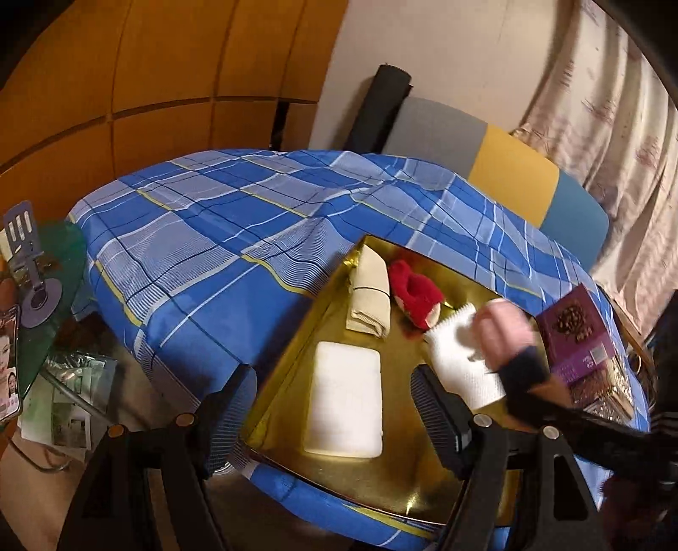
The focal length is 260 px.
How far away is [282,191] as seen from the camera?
1.616 feet

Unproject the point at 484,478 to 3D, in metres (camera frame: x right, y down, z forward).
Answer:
(0.039, 0.047, 0.046)

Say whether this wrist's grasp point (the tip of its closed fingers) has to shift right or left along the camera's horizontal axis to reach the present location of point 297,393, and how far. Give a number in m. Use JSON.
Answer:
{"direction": "left", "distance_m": 0.029}

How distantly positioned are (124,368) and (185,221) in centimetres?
63.3

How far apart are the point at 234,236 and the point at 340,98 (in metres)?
1.301

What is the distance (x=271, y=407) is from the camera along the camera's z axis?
7.43 inches

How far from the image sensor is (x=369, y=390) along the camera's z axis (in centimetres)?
20.2

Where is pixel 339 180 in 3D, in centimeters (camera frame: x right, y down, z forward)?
(1.7, -29.0, 60.8)

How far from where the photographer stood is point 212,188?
17.77 inches

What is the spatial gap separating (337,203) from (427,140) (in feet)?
2.453

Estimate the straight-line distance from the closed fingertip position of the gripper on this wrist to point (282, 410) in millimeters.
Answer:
90

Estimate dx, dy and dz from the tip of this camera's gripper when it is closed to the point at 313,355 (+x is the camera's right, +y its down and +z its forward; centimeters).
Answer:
(-1.7, 1.9, 10.2)

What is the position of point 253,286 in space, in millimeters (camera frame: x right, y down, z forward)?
(-88, -11, 280)

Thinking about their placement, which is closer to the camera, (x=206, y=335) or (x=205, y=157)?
(x=206, y=335)

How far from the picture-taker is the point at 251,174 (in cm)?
53.7

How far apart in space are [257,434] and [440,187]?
0.770 metres

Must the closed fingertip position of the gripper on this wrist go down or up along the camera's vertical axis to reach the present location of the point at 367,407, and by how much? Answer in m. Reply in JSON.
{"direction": "down", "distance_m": 0.053}

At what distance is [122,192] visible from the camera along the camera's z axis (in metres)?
0.384

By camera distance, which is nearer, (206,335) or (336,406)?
(336,406)

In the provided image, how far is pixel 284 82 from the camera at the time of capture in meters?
0.859

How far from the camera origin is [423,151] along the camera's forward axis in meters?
0.922

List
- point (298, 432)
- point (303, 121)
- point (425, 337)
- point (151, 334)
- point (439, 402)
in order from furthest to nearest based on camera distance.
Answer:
point (303, 121) > point (425, 337) > point (151, 334) > point (298, 432) > point (439, 402)

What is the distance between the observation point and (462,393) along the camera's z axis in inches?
8.98

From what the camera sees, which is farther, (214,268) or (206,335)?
(214,268)

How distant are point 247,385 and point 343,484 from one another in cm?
12.2

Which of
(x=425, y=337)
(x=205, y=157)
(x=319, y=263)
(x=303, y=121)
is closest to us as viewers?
(x=425, y=337)

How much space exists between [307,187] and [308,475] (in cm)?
51.9
